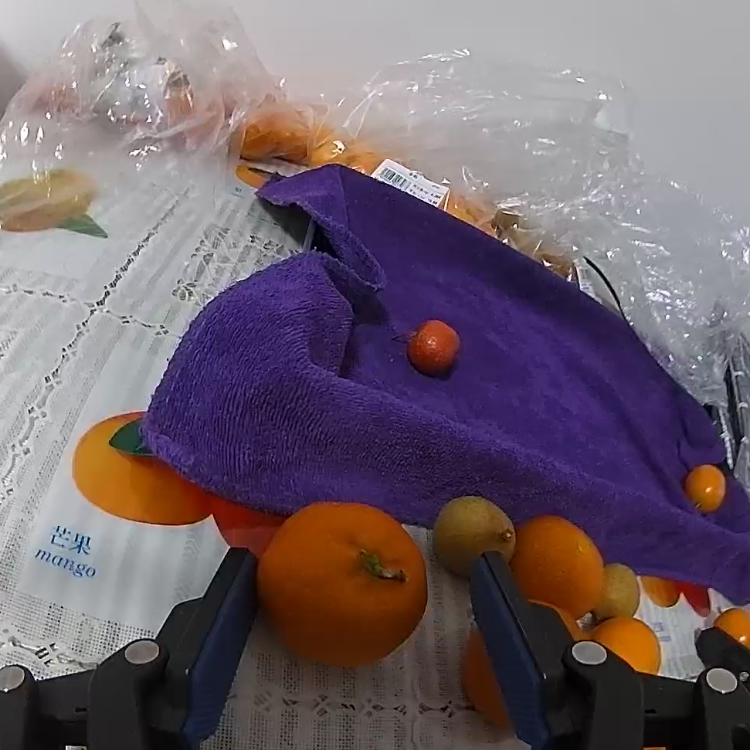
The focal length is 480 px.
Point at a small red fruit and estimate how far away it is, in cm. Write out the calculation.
Position in the image: (435, 344)
Endpoints: (422, 373), (443, 322)
Apparent span = √((443 − 422)² + (373 − 322)²) = 55 px
Physical span ≈ 2.5 cm
Distance from the camera = focal length × physical span ÷ apparent span = 480 × 2.5 ÷ 55 = 21.8 cm
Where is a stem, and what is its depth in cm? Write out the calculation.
Position in the image: (371, 560)
Endpoints: (358, 554), (399, 581)
Apparent span = √((399 − 358)² + (581 − 554)²) = 49 px
Physical span ≈ 1.1 cm
Distance from the camera = focal length × physical span ÷ apparent span = 480 × 1.1 ÷ 49 = 10.8 cm
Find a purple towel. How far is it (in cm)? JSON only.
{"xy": [289, 396], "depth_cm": 12.7}
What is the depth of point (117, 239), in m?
0.184
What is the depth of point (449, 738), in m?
0.115
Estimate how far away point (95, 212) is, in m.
0.190
